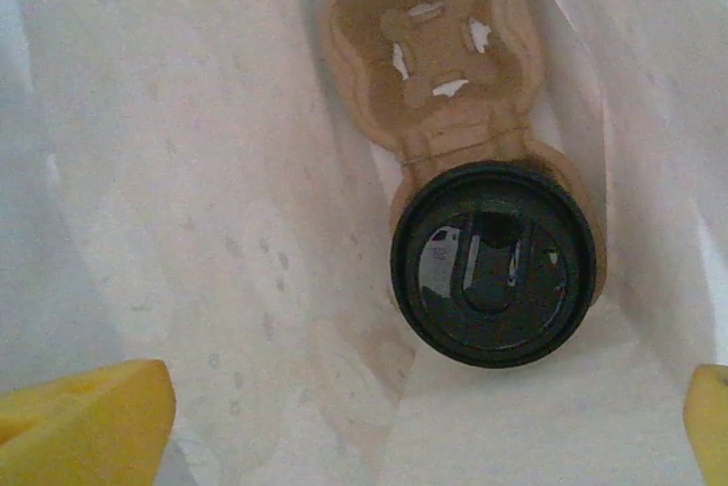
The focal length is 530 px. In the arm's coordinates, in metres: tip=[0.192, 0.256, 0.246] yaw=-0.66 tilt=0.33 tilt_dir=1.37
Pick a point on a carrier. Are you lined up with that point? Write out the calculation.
Carrier: at (439, 41)
Spot straight below the gripper: (472, 235)
Error right in the picture ≈ -0.025 m
Error up in the picture ≈ 0.086 m
Picture right, in the arm's axes = (cos(yaw), sin(yaw)) = (cos(-0.66), sin(-0.66)) = (0.790, -0.613)
Picture up, in the arm's axes = (-sin(yaw), cos(yaw)) = (0.613, 0.790)
Move = error right × picture right + error up × picture up = -0.025 × (0.790, -0.613) + 0.086 × (0.613, 0.790) = (0.033, 0.083) m
New position = tip + move = (0.192, 0.256) + (0.033, 0.083) = (0.225, 0.339) m
Distance to move = √(0.033² + 0.083²) = 0.089 m
Lined up (within 0.02 m)? 0.089 ≥ 0.02, so no
